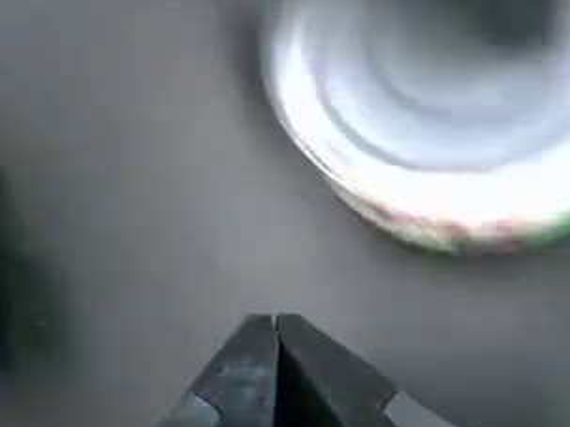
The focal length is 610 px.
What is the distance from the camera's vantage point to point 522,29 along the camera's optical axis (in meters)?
0.15

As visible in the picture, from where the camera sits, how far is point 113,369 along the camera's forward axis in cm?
17.3

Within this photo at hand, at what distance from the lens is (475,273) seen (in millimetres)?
154

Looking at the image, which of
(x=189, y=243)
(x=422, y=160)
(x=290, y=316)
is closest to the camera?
(x=290, y=316)

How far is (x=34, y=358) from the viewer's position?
18.1cm

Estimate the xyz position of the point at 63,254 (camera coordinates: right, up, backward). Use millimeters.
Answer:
(-71, -13, -188)

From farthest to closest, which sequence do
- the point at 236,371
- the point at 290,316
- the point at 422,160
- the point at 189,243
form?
the point at 189,243, the point at 422,160, the point at 290,316, the point at 236,371

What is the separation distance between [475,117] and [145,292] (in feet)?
0.33

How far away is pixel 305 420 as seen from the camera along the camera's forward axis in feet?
0.26

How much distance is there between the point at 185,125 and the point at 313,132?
0.148ft

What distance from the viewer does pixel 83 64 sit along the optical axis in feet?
0.68

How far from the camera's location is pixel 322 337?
93mm

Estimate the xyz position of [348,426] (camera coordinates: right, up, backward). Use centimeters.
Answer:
(0.7, -2.3, -6.5)

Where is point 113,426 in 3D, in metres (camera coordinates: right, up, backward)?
(-0.049, -0.061, -0.168)

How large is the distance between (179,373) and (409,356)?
2.45 inches

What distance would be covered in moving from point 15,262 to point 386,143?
0.405ft

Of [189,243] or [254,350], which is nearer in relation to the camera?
[254,350]

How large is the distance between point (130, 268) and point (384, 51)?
3.69 inches

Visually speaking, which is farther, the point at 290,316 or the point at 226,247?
the point at 226,247

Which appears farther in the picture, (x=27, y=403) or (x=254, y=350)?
(x=27, y=403)

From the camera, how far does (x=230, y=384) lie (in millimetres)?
75

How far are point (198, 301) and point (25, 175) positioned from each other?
80 millimetres

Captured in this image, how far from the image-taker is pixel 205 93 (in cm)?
19.0
